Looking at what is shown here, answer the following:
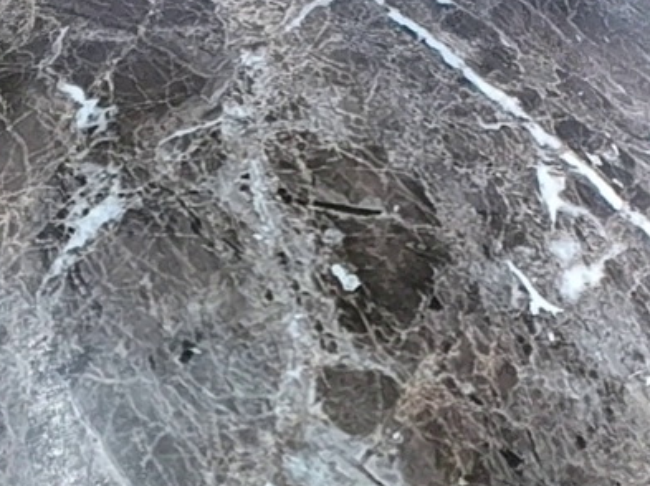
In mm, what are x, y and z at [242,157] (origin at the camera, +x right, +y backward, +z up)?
(-22, -151, 23)

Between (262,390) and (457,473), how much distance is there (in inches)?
1.73

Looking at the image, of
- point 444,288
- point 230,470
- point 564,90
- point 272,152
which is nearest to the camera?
point 230,470

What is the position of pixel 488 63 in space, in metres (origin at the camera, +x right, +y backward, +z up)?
(0.055, -0.181, 0.061)

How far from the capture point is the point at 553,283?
0.437ft

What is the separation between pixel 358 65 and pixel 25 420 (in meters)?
0.139

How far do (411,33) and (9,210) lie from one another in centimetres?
14.1

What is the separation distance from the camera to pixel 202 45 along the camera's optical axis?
0.588 ft

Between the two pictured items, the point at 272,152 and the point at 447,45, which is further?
the point at 447,45

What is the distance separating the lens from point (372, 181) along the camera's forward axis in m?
0.148

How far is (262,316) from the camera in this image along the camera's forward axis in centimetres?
12.4

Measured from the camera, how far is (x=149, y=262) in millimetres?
131

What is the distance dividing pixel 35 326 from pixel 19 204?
0.130ft

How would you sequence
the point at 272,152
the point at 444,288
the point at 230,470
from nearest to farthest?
the point at 230,470 < the point at 444,288 < the point at 272,152

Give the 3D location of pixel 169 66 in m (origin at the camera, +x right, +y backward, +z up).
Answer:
(-0.049, -0.172, 0.057)

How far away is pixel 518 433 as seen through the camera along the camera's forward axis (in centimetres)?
11.1

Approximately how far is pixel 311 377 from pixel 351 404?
1.0 cm

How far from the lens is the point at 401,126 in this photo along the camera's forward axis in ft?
0.527

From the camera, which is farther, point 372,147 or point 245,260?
point 372,147

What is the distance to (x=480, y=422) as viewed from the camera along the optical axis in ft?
0.369

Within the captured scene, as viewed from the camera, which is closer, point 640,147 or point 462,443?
point 462,443

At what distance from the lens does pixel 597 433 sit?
0.112 m
